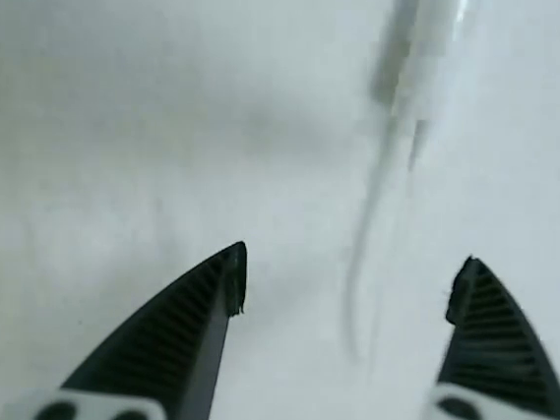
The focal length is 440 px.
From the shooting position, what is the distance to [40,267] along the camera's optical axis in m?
0.165

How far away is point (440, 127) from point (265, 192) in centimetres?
6.6

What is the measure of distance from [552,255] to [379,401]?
94mm

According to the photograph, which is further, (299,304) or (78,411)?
(299,304)

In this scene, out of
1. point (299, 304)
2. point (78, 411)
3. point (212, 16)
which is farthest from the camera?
point (299, 304)

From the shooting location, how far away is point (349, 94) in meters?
0.152

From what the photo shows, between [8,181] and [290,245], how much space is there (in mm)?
102

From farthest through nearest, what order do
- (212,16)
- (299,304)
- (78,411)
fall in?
1. (299,304)
2. (212,16)
3. (78,411)

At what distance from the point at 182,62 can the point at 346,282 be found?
0.101 m

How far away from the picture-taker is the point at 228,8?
142mm

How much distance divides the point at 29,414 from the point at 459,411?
0.070 meters

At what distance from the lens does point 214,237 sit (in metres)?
0.166

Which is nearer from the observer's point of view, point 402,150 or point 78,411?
point 78,411

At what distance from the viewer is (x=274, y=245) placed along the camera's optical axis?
168 mm

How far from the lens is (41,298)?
0.169m

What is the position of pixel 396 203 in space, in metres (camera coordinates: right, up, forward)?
(0.043, 0.003, 0.166)

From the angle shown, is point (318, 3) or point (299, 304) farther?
point (299, 304)

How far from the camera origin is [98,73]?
146mm

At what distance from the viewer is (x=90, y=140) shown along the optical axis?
0.152 meters

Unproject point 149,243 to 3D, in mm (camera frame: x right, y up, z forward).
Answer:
(-49, -12, 165)

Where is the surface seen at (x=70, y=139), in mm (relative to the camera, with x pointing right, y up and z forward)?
(-71, 24, 152)

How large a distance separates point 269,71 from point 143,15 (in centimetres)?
4.3

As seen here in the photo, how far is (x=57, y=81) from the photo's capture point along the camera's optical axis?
0.478 feet
